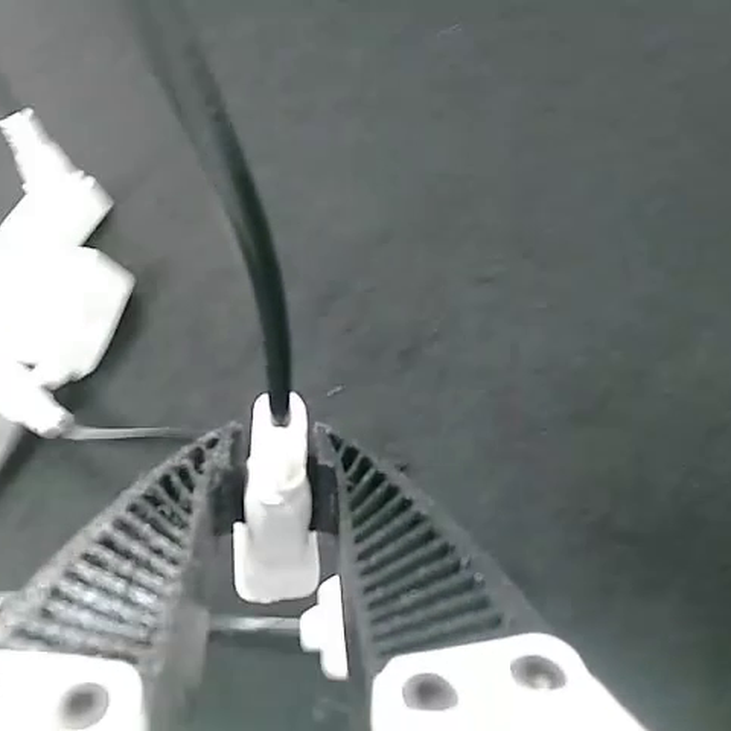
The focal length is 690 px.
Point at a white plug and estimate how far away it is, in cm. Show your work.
Pixel: (274, 547)
Opposite edges: (244, 499), (311, 496)
Span in the image = sqrt((311 - 244)^2 + (499 - 496)^2) = 67 px
True span: about 1.2 cm
Distance from the camera = focal length * true span / span in the image = 690 * 1.2 / 67 = 12.4 cm
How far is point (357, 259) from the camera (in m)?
0.28
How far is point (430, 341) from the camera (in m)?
0.25
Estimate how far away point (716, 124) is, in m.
0.26
